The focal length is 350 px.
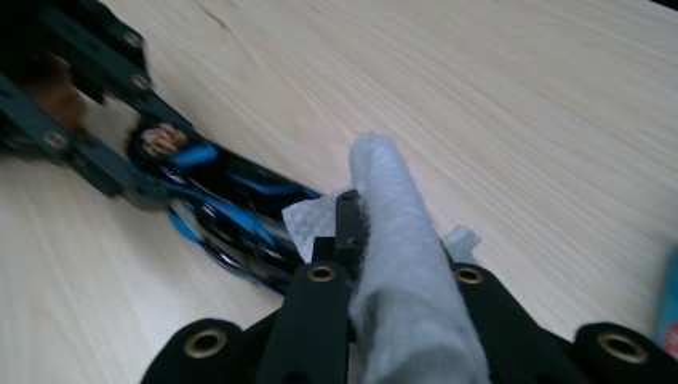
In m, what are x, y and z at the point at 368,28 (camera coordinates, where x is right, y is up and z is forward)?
(0.027, 0.146, 0.309)

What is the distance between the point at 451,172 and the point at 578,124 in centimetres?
10.5

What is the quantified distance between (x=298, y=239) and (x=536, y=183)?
168mm

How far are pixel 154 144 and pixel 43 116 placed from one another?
0.04 m

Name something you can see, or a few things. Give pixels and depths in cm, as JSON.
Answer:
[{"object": "wipe", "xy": [400, 280], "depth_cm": 6.9}]

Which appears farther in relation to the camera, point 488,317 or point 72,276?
point 72,276

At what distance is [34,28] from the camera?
0.495 ft

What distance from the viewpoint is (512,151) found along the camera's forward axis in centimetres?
22.7

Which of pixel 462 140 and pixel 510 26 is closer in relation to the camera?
pixel 462 140

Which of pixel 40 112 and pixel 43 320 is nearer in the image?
pixel 40 112

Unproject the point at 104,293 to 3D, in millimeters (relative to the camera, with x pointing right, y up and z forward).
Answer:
(-119, -52, 175)

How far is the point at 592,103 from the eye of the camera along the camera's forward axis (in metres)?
0.25

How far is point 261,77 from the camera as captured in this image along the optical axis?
10.68 inches

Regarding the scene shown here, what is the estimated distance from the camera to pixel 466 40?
0.30m

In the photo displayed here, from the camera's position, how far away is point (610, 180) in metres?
0.21

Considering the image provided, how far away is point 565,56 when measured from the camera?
28.4 centimetres

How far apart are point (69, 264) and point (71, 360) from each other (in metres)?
0.05

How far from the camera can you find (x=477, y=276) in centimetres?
7.2
